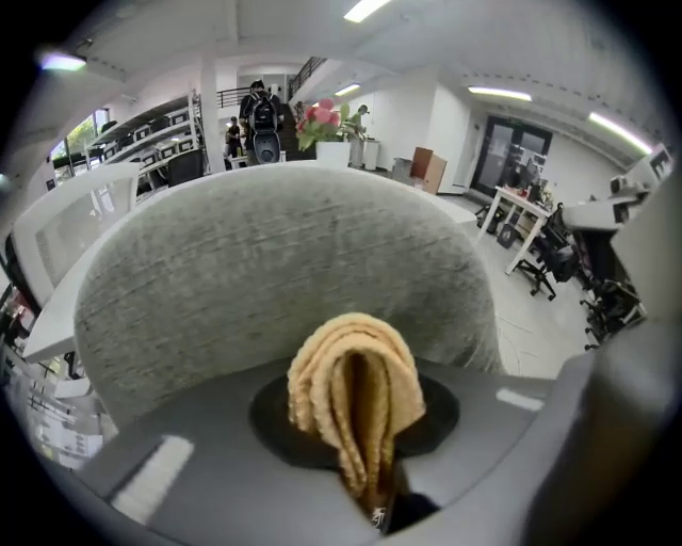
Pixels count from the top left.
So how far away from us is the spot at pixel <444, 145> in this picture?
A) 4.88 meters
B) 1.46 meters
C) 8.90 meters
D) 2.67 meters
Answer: D
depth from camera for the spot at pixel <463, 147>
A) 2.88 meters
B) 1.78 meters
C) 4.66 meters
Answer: A
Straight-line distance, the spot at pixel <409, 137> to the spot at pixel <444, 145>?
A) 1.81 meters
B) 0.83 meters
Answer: B
